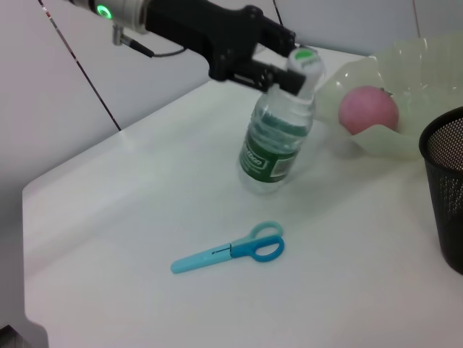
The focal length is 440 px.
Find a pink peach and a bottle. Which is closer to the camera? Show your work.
Pink peach: pixel (370, 109), depth ≈ 46.9 cm
Bottle: pixel (278, 145), depth ≈ 41.0 cm
Depths: 41.0 < 46.9
Answer: bottle
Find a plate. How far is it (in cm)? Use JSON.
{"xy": [416, 64], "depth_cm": 54.9}
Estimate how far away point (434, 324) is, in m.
0.309
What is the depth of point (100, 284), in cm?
48.8
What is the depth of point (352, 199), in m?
0.444
